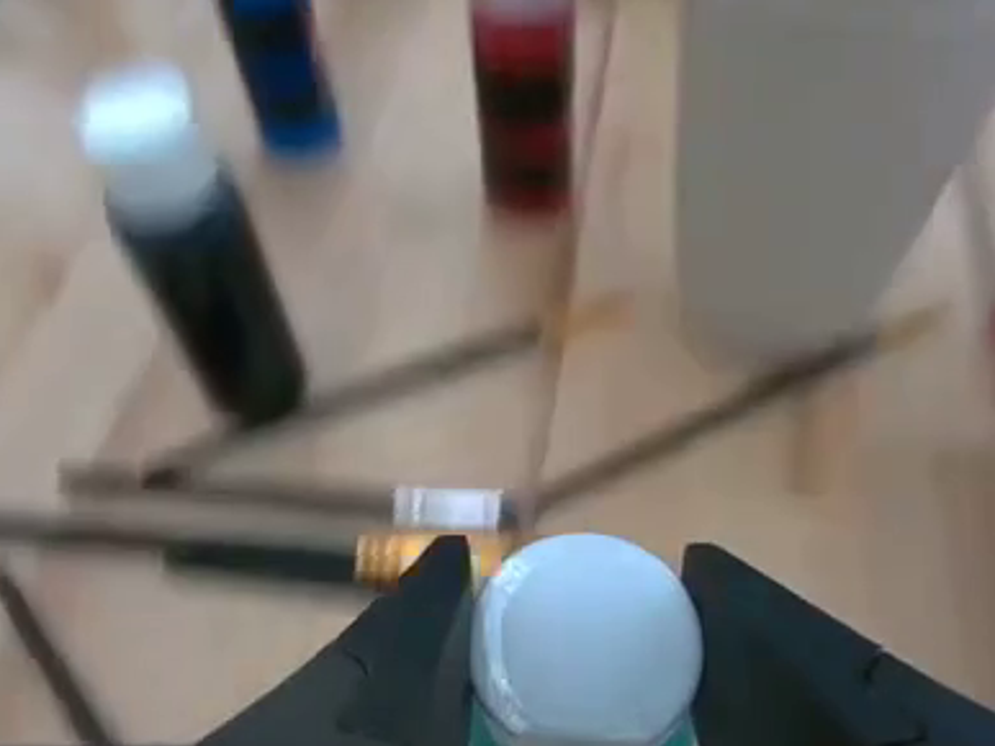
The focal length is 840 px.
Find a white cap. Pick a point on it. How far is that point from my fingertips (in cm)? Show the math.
Where the fingertips would meet: pixel (595, 609), depth ≈ 10.9 cm
White cap: pixel (147, 150), depth ≈ 18.5 cm
Forward = object depth - fingertip depth = 18.5 - 10.9 = 7.6 cm
Right of the fingertips ≈ -9.3 cm
Down from the fingertips ≈ -8.9 cm
Straight-line distance = √(forward² + right² + down²) = √(7.6² + (-9.3)² + (-8.9)²) = 14.9 cm
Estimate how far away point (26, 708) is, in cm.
21.3
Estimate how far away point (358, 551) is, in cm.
23.1
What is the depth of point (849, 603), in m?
0.22
